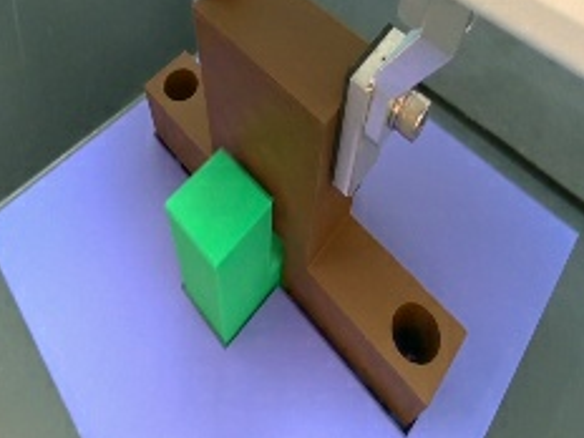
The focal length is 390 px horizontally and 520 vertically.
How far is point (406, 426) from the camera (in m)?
0.167
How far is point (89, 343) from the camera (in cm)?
18.0
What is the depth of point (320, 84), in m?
0.116
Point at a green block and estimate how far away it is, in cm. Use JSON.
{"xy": [230, 255], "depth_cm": 14.4}
